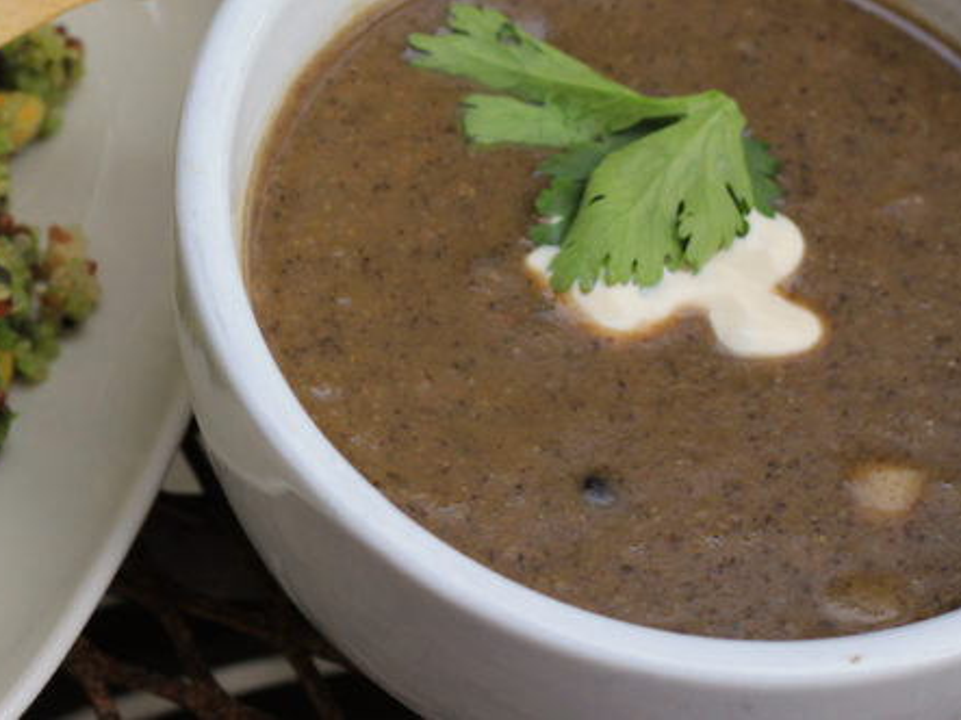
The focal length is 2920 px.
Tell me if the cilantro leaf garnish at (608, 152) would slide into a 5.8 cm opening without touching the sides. Yes
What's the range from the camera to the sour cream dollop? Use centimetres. Estimated at 33.7 cm.
